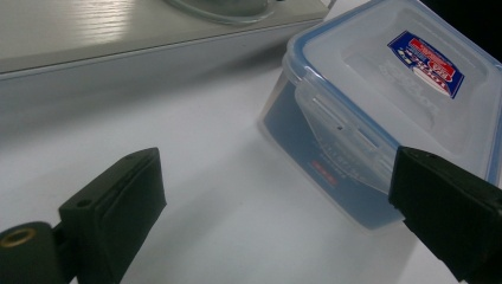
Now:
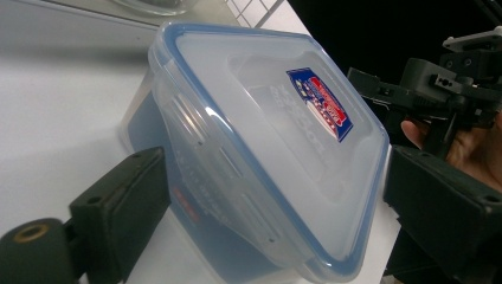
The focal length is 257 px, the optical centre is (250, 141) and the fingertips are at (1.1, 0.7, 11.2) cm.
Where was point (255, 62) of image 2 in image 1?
[359, 45]
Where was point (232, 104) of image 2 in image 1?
[356, 92]
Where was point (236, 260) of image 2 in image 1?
[372, 209]
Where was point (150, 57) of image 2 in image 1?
[286, 70]
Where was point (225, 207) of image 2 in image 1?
[363, 170]
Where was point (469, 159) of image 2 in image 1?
out of view
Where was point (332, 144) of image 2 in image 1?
[446, 103]
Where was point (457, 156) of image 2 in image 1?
out of view
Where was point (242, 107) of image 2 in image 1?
[363, 92]
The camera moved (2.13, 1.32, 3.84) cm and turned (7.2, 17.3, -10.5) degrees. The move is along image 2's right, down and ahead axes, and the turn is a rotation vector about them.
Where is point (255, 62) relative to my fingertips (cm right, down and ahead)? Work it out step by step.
Same point in image 1: (359, 45)
Lens distortion: small
Corrected for the turn = (359, 45) rotated by (-7.2, -17.3, 10.5) degrees = (285, 99)
Shift in y = 99 - 62 = 37 px
Pixels from centre = 99 - 141 = -42 px
Depth = (focal length · move down - pixels from centre · move ahead) / shift = (257 · 1.32 - (-42) · 3.84) / 37 = (339.24 - (-161.28)) / 37 = 500.52 / 37 = 13.5 cm
Right of the camera = (x - centre x) · depth / focal length = (255 - 250) · 13.5 / 257 = 0.3 cm
Down from the camera = (y - centre y) · depth / focal length = (62 - 141) · 13.5 / 257 = -4.1 cm
Offset = (right, down, depth) - fingertips = (0.3, -4.1, 13.5) - (1.1, 0.7, 11.2) = (-0.8, -4.8, 2.3) cm
Between the fingers? no
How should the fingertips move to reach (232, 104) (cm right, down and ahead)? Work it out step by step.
Same point in image 1: (356, 92)
Lens distortion: small
Corrected for the turn = (356, 92) rotated by (-7.2, -17.3, 10.5) degrees = (276, 139)
Shift in x = 276 - 232 = 44 px
Pixels from centre = 276 - 250 = 26 px
Depth = (focal length · move right - pixels from centre · move ahead) / shift = (257 · 2.13 - 26 · 3.84) / 44 = (547.41 - 99.84) / 44 = 447.57 / 44 = 10.2 cm
Right of the camera = (x - centre x) · depth / focal length = (232 - 250) · 10.2 / 257 = -0.7 cm
Down from the camera = (y - centre y) · depth / focal length = (104 - 141) · 10.2 / 257 = -1.5 cm
Offset = (right, down, depth) - fingertips = (-0.7, -1.5, 10.2) - (1.1, 0.7, 11.2) = (-1.8, -2.2, -1.0) cm
Between the fingers? no
